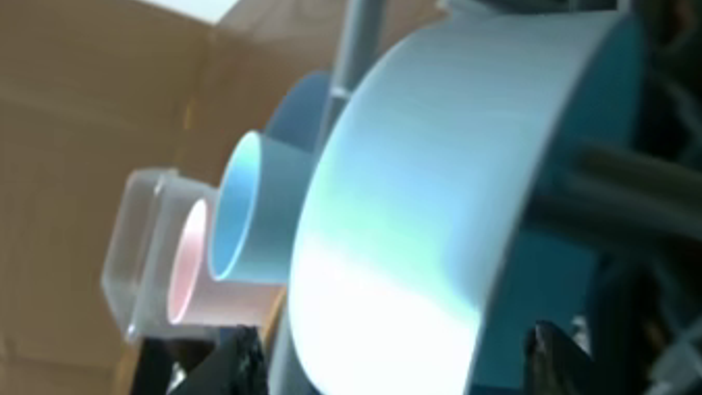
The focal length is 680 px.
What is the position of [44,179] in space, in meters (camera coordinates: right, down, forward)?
(-0.480, -0.030, 1.080)

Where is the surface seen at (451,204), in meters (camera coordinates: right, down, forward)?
(0.017, 0.001, 0.110)

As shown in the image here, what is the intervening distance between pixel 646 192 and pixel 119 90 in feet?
3.605

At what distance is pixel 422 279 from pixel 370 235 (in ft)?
0.051

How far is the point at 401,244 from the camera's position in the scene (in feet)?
0.382

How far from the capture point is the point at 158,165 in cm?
114.6

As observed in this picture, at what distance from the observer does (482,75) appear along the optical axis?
12.3 centimetres

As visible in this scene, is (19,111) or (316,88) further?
(19,111)

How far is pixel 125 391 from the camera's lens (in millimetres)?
1086

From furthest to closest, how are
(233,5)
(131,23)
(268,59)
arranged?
(131,23), (233,5), (268,59)

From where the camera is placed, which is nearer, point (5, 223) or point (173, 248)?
point (173, 248)

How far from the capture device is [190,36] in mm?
1167

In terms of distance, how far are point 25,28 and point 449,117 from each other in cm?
111.6

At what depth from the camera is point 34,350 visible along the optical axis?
107.9cm

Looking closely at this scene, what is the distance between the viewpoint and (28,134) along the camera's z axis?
107.0 centimetres

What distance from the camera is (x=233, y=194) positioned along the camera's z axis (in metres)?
0.378

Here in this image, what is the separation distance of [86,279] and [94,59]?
1.168 ft

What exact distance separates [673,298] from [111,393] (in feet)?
3.561

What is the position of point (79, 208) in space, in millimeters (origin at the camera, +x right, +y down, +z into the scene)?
(-431, 16, 1100)

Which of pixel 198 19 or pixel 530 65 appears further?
pixel 198 19

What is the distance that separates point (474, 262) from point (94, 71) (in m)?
1.117

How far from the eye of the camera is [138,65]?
3.718ft

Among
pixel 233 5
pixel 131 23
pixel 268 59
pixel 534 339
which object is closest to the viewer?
pixel 534 339
